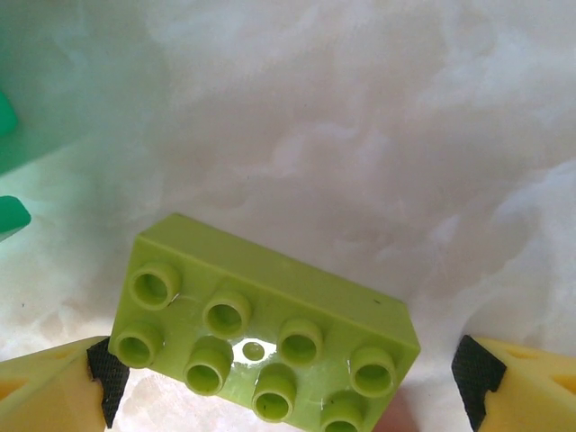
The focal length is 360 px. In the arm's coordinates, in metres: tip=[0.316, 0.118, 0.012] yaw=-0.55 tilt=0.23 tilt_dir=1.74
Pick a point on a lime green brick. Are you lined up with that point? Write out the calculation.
Lime green brick: pixel (270, 315)
Going straight down, the gripper lands at: (290, 353)
Error right in the image ≈ -0.002 m
Error up in the image ≈ 0.020 m
Image right, in the arm's axes = (cos(yaw), sin(yaw)) = (cos(-0.55), sin(-0.55)) = (0.853, -0.523)
Image up, in the arm's axes = (-sin(yaw), cos(yaw)) = (0.523, 0.853)
Move = error right × image right + error up × image up = -0.002 × (0.853, -0.523) + 0.020 × (0.523, 0.853) = (0.009, 0.018) m
New position = tip + move = (0.316, 0.118) + (0.009, 0.018) = (0.325, 0.136) m
Distance to move = √(0.009² + 0.018²) = 0.02012 m
Lined up (within 0.02 m)? 0.02012 ≥ 0.02, so no
